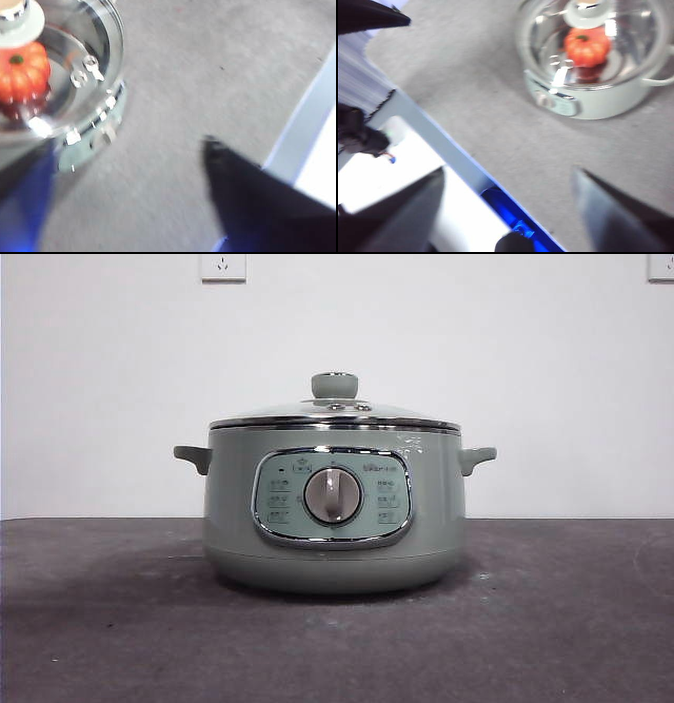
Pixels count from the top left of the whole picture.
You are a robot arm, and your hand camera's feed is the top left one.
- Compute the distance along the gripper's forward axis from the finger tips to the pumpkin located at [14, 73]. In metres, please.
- 0.244 m
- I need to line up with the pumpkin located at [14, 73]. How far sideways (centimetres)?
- 12.6 cm left
